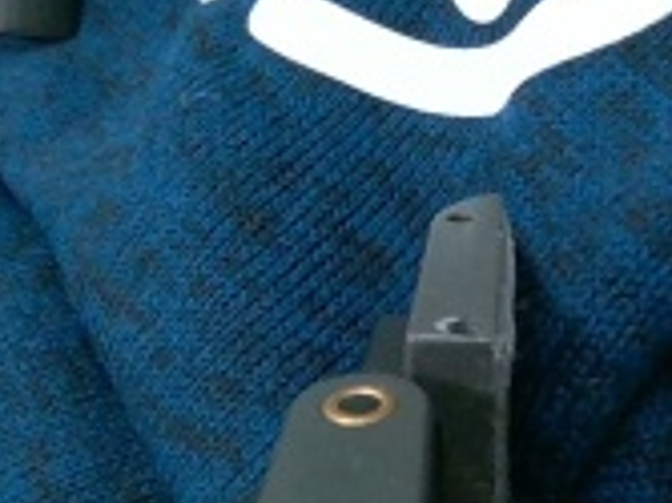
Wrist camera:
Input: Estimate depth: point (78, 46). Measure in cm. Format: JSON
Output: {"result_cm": 17.6}
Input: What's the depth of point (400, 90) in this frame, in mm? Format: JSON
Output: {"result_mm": 111}
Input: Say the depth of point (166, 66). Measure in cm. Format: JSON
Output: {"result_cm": 14.2}
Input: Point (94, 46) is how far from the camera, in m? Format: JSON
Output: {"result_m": 0.173}
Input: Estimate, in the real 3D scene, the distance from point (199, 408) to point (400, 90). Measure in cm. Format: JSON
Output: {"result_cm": 4.6}
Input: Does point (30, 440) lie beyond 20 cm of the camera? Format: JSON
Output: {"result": false}
